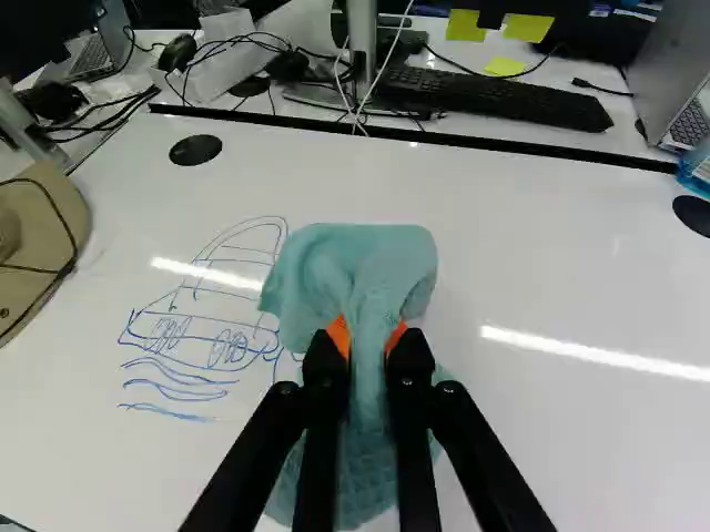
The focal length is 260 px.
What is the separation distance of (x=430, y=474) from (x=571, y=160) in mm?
559

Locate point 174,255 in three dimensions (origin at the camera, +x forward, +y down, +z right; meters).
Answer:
(0.351, -0.027, -0.254)

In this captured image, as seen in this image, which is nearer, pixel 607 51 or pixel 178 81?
pixel 178 81

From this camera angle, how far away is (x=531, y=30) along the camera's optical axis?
483 mm

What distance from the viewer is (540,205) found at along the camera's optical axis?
1.298ft

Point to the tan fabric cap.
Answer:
(39, 243)

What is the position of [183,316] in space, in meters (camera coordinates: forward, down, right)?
(0.307, 0.048, -0.211)

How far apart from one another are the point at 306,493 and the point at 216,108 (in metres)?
0.662

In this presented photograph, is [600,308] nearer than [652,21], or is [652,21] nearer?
[600,308]

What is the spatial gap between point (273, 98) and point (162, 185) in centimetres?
28.9

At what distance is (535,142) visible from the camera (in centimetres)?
47.0

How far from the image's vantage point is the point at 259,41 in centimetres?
55.8

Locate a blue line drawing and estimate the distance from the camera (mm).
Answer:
(212, 321), 303 mm

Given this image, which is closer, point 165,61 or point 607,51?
point 165,61

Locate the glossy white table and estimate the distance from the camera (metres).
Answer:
[577,266], 0.341 metres

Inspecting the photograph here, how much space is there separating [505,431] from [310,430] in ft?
0.742

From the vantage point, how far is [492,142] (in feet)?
1.569

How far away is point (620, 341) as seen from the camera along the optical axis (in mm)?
289

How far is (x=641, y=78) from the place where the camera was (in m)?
0.521

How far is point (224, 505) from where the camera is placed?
8.0 cm
